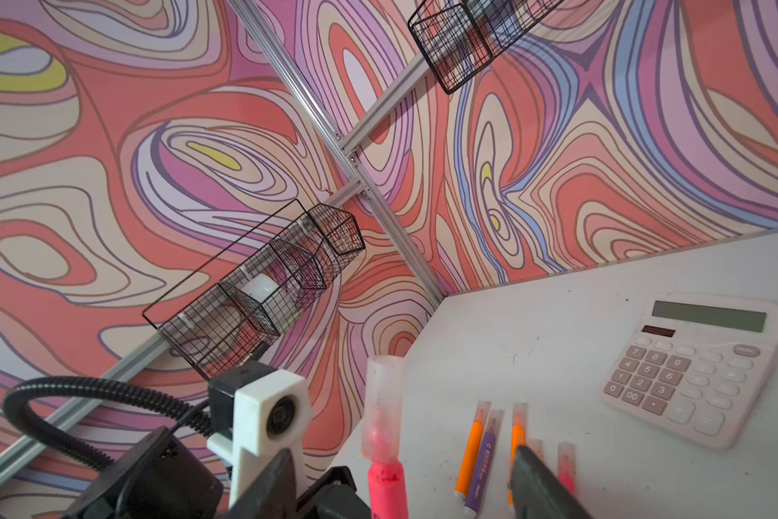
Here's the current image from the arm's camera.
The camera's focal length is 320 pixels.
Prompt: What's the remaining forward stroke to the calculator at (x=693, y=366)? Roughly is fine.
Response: 189mm.

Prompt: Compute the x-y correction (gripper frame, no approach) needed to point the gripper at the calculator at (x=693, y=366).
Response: Right: 303mm and down: 132mm.

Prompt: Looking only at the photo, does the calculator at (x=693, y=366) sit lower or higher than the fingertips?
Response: Higher.

